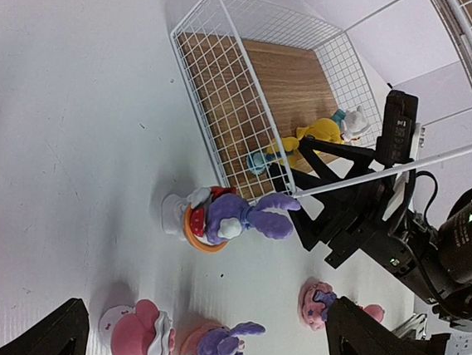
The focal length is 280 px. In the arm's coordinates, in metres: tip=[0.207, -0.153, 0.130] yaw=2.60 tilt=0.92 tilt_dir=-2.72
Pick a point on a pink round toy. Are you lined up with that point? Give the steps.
Pink round toy: at (139, 335)
Where the gripper would land if it went straight down: (103, 280)
Gap right in the image ≈ 0.009 m
Gap up in the image ≈ -0.030 m
Image right, in the arm's axes = (cos(yaw), sin(yaw)) = (cos(2.60), sin(2.60)) = (-0.857, 0.516)
Image up, in the arm's axes = (-sin(yaw), cos(yaw)) = (-0.516, -0.857)
Move = gap right · image right + gap up · image up = 0.009 · (-0.857, 0.516) + (-0.030) · (-0.516, -0.857) = (0.008, 0.030) m
Goal = tip + move = (0.207, -0.153) + (0.008, 0.030) = (0.215, -0.123) m
Distance to move = √(0.008² + 0.030²) = 0.031 m
Lined up (within 0.02 m)? 0.031 ≥ 0.02, so no
